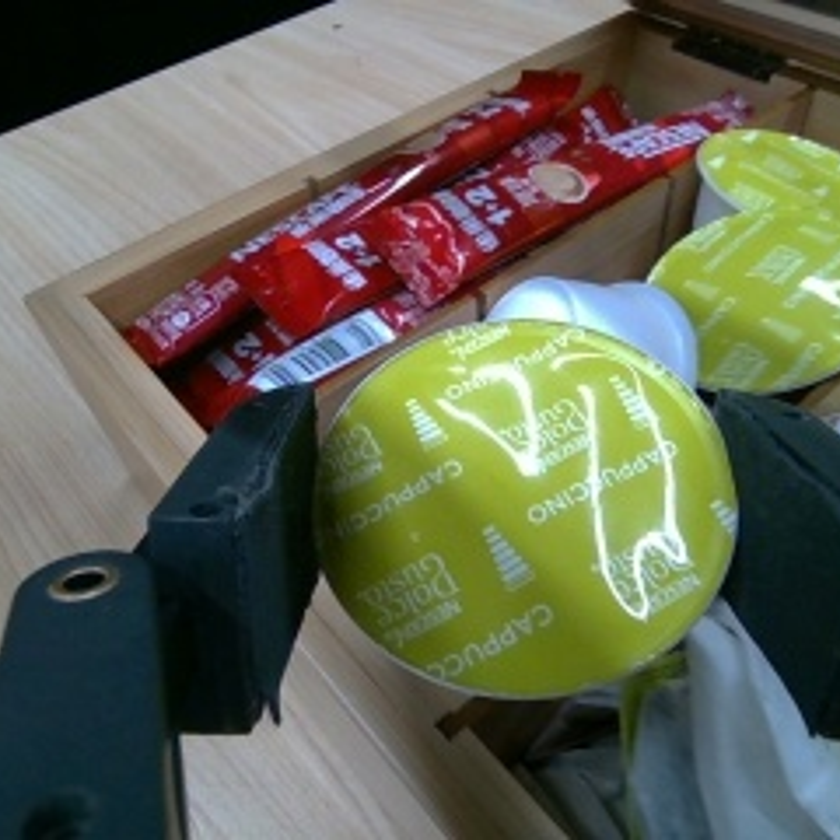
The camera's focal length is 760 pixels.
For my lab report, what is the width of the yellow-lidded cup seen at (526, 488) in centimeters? about 4.5 cm
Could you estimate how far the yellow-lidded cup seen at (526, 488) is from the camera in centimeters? about 8.1 cm
